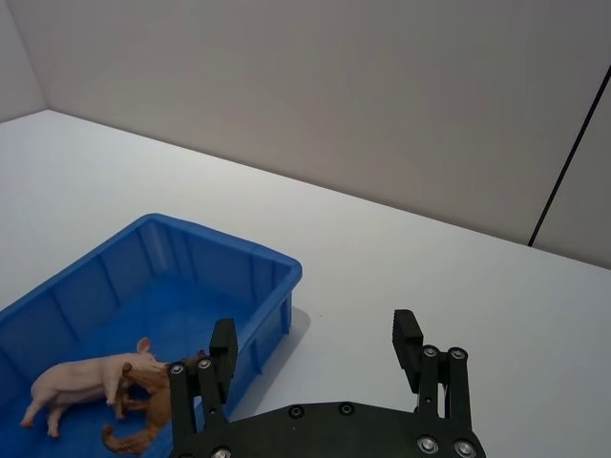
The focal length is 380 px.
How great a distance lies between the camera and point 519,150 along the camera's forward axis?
1.315 ft

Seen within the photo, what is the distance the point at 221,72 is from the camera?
0.551 m

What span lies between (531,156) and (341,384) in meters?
0.309

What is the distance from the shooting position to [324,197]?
20.98 inches

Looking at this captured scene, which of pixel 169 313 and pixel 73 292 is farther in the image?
pixel 169 313

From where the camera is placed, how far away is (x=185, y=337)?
0.341 meters

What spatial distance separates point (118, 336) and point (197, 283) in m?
0.087

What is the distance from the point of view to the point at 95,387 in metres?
0.278

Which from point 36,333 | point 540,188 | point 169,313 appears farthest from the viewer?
point 540,188

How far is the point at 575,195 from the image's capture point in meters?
0.395

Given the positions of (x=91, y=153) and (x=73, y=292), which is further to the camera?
(x=91, y=153)

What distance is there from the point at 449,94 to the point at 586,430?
1.077 feet

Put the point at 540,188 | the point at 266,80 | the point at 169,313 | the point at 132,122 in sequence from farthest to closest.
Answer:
the point at 132,122 → the point at 266,80 → the point at 540,188 → the point at 169,313

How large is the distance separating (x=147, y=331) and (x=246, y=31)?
393 mm

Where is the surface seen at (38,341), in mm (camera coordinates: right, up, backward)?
(-212, -90, -298)

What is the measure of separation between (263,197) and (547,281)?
0.359m

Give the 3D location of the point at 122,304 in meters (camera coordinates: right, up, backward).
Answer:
(-0.177, -0.074, -0.365)

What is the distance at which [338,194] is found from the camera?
0.539 metres

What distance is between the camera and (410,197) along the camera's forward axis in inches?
19.65

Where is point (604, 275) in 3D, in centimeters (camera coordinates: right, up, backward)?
(32.7, -5.0, -40.5)

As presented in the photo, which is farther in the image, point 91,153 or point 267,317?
point 91,153

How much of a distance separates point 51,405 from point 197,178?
370 millimetres

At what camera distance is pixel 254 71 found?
0.521 metres
